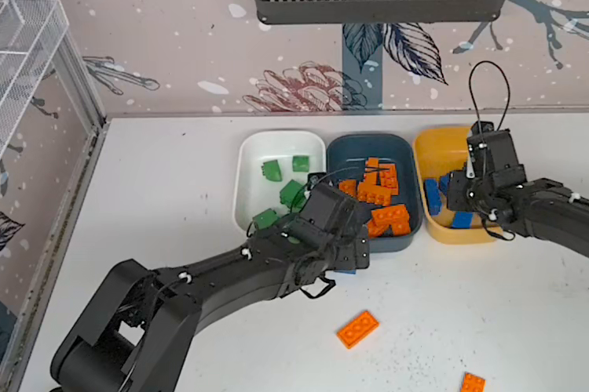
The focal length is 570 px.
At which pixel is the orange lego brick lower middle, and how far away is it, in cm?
(396, 216), 104.1 cm
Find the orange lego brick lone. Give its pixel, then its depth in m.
(472, 388), 0.856 m
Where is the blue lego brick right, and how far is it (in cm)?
(434, 212), 105.4 cm
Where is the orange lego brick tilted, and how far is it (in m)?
(363, 324), 0.920 m
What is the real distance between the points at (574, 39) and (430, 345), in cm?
67.2
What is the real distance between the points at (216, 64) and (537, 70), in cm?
67.5
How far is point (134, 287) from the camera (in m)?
0.50
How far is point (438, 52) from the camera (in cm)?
117.9
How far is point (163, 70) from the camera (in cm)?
119.7
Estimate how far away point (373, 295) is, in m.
0.96
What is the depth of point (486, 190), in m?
0.83
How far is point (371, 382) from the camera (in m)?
0.87
